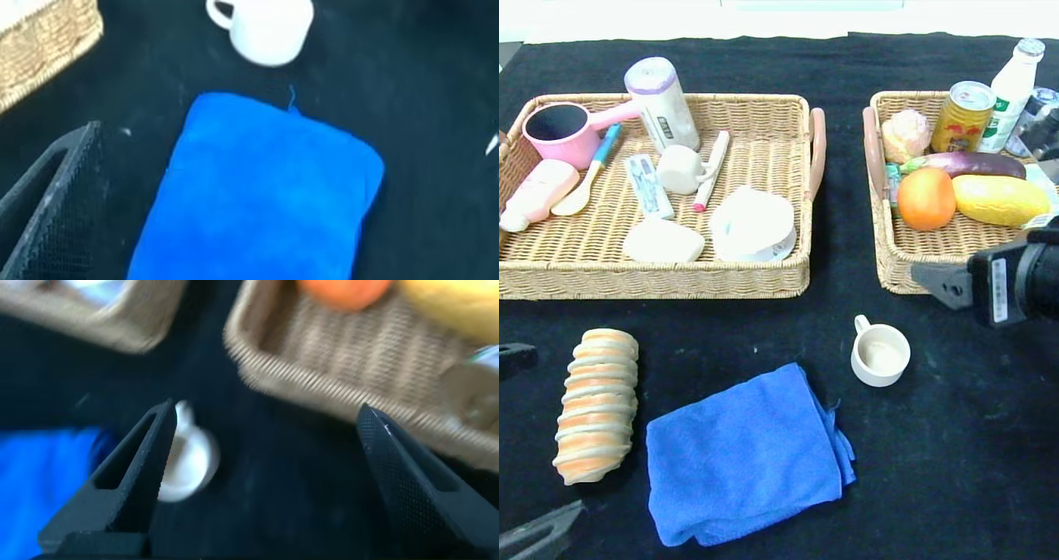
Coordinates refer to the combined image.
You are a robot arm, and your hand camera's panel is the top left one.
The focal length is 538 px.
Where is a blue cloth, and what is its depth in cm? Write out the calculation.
Position in the image: (258, 234)
Opposite edges: (155, 204), (352, 263)
Size in pixels = sqrt((352 - 155)**2 + (263 - 204)**2) = 206 px
Real size ~ 11.4 cm
Depth = focal length * real size / size in pixels = 538 * 11.4 / 206 = 29.8 cm
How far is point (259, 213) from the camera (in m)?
0.297
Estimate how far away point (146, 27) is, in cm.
39.1
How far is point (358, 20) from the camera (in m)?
0.439
